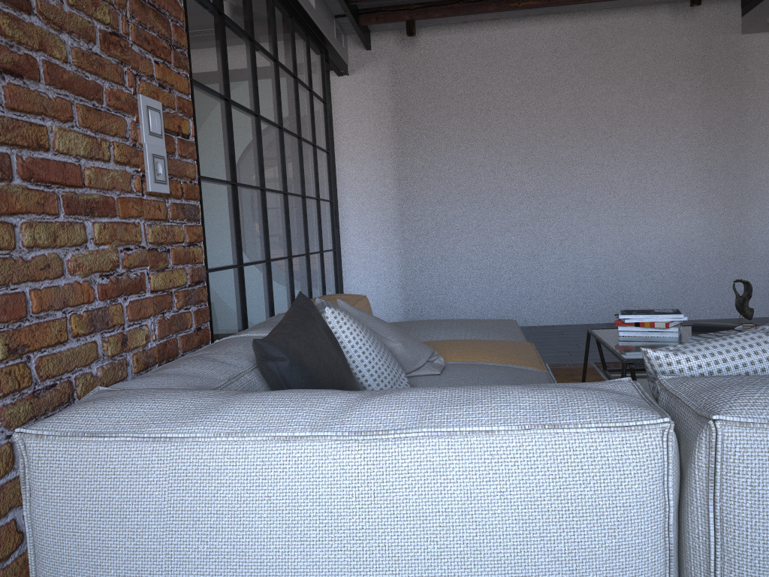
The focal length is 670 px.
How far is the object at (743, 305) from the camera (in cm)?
302.0
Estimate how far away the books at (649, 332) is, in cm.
301.1
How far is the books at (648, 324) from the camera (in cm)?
298.6
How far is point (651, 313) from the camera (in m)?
2.99
